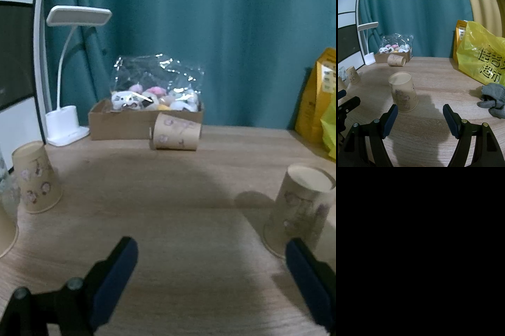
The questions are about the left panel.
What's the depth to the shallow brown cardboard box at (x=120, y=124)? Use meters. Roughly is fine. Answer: 0.46 m.
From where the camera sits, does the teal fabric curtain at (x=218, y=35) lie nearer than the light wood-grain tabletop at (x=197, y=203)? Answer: No.
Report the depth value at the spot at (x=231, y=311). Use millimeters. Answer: 142 mm.
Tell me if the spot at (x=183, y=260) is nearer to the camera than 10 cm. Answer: No.
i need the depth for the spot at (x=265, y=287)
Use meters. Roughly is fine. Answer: 0.16 m.
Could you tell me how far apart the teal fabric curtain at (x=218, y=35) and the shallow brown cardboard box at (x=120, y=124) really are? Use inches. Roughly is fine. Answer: 13 in.
